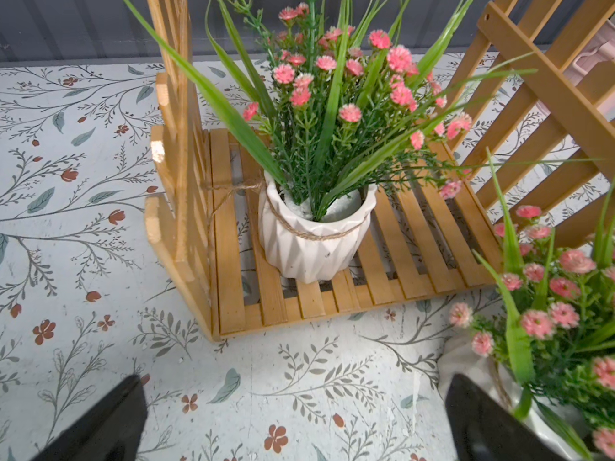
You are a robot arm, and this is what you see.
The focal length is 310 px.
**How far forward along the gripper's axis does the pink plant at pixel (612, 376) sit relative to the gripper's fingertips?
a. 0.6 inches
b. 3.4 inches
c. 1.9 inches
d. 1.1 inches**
d

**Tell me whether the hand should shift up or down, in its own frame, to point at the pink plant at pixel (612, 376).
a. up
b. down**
b

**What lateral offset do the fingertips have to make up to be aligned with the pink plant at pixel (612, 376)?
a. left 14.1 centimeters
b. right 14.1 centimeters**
b

